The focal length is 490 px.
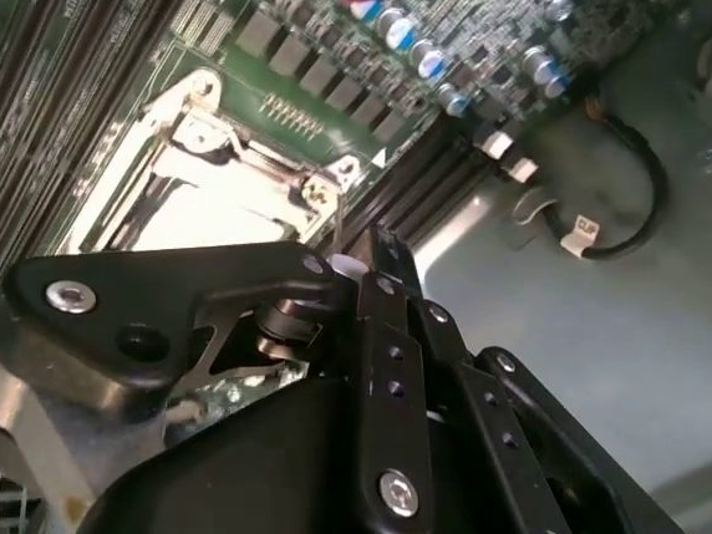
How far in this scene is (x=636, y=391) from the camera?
0.153 meters

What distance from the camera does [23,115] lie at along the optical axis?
0.416 feet

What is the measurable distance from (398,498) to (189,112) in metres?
0.117

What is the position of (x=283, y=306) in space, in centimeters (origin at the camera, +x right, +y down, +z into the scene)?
(-1.5, 0.8, 10.3)

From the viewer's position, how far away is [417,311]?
0.114 m

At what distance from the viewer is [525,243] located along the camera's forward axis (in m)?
0.193

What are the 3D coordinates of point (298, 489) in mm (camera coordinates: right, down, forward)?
(-8, 29, 65)

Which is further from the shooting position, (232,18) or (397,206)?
(397,206)

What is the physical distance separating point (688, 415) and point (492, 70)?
123 mm

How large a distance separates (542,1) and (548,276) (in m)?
0.093

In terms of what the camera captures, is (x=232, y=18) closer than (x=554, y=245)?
Yes

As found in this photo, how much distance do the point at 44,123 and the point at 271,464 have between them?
115mm

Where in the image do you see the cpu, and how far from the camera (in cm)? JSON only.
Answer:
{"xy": [209, 219], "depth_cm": 16.4}

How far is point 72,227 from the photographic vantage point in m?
0.156

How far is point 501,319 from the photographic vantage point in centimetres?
19.3

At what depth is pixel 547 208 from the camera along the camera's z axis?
188 millimetres

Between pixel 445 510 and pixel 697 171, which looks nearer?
pixel 445 510

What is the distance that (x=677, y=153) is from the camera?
156 millimetres
